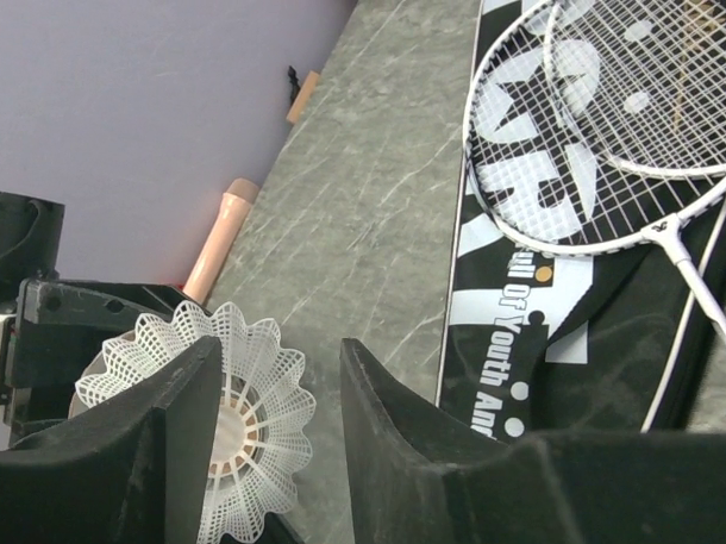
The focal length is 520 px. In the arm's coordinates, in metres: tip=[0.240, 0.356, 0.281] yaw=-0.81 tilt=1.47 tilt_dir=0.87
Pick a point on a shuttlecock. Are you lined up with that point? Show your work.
Shuttlecock: pixel (262, 451)
Spot straight below the gripper: (601, 475)
Gap right in the picture ≈ -0.047 m
Gap up in the picture ≈ -0.015 m (measured parallel to the ground, though from here the point appears above the landing spot)
Picture right, in the arm's axes = (cos(yaw), sin(yaw)) = (cos(-0.81), sin(-0.81)) = (0.689, -0.724)
Picture up, in the arm's axes = (-sin(yaw), cos(yaw)) = (0.724, 0.689)
Move = gap right × picture right + gap up × picture up = -0.047 × (0.689, -0.724) + (-0.015) × (0.724, 0.689) = (-0.043, 0.024) m
New position = tip + move = (0.240, 0.356) + (-0.043, 0.024) = (0.197, 0.380) m
Distance to move = √((-0.043)² + 0.024²) = 0.049 m
Lined up (within 0.02 m)? 0.049 ≥ 0.02, so no
